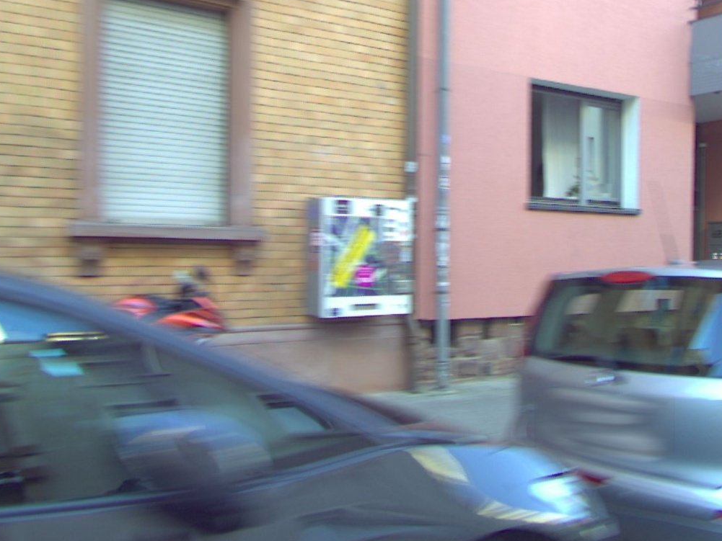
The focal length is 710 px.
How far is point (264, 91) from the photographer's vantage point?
20.2ft

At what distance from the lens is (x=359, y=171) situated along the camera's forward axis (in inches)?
265

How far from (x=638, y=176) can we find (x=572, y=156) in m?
0.83

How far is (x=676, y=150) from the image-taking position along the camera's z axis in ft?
30.4

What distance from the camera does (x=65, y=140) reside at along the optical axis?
5.28 m

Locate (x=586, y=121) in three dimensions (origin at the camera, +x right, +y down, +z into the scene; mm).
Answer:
(2969, -1905, 9470)

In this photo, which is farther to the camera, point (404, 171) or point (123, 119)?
point (404, 171)

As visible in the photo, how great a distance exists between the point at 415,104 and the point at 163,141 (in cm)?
257

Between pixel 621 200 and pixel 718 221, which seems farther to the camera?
pixel 718 221

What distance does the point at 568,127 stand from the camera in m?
9.19

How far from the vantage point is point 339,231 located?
20.3 feet

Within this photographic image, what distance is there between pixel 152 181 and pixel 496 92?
376 cm

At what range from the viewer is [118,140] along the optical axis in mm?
5631

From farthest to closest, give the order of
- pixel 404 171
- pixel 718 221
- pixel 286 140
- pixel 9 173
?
pixel 718 221 > pixel 404 171 > pixel 286 140 > pixel 9 173

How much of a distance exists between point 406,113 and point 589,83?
2.64 meters

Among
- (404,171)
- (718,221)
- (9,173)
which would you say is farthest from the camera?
(718,221)

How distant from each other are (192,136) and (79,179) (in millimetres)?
1061

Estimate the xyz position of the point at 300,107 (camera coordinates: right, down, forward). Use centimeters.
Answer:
(-55, -142, 636)

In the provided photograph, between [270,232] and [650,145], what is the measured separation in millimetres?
5293

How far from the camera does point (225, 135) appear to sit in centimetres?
605

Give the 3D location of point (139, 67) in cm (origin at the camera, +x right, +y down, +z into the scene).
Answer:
(-183, -161, 573)

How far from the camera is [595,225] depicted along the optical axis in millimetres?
8467

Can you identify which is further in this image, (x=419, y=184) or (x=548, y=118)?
(x=548, y=118)
